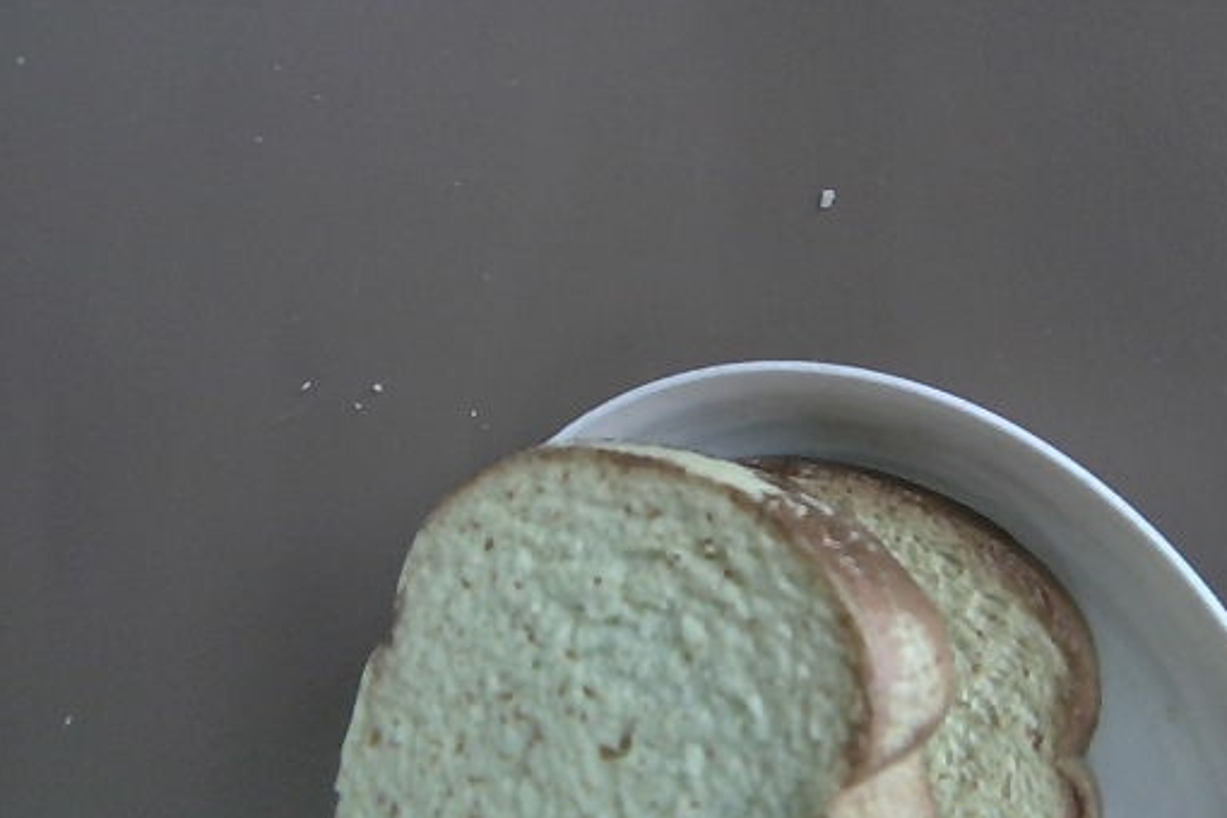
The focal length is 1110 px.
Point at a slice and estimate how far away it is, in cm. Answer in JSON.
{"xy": [658, 686], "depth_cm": 14.7}
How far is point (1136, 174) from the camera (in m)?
0.220
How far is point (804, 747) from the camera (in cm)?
13.7
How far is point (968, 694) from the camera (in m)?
0.198
